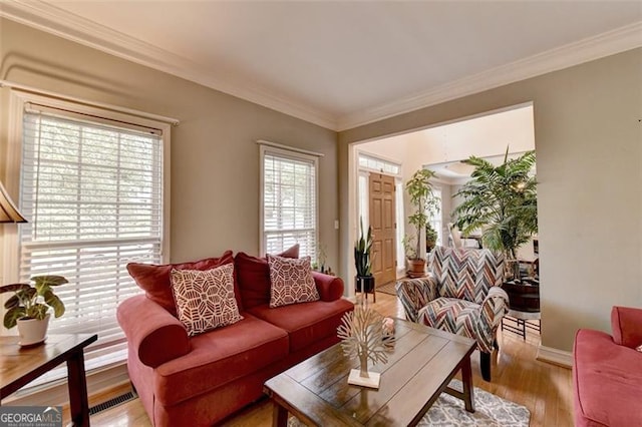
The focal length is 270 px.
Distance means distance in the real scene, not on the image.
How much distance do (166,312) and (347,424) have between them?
4.21 feet

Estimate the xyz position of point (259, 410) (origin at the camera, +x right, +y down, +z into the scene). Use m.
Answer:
(-0.40, 1.29, 1.75)

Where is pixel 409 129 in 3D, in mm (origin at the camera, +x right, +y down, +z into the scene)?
(1064, -1004, 3215)

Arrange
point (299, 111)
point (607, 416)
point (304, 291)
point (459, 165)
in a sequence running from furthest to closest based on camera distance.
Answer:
point (459, 165)
point (299, 111)
point (304, 291)
point (607, 416)

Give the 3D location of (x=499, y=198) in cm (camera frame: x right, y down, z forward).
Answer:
(190, -16, 286)

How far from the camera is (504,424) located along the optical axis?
1583 millimetres

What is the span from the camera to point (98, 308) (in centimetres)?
192

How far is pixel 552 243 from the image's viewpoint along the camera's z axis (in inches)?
90.5

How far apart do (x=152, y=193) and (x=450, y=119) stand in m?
2.98

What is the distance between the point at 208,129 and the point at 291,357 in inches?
83.0

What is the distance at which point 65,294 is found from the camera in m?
1.80

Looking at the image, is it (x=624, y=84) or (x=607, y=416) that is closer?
(x=607, y=416)

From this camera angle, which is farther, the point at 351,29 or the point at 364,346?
the point at 351,29

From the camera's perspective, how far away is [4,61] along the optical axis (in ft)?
5.40

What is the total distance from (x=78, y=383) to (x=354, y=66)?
2.96 metres

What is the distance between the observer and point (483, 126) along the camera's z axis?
15.0 feet

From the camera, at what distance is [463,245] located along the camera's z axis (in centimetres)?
762

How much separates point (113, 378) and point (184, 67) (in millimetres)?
2525

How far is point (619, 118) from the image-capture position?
6.67 feet

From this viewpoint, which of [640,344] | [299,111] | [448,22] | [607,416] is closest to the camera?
[607,416]

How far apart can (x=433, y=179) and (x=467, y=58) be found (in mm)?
5284

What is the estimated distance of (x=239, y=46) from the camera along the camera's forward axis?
7.07ft

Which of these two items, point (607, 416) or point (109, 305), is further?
point (109, 305)
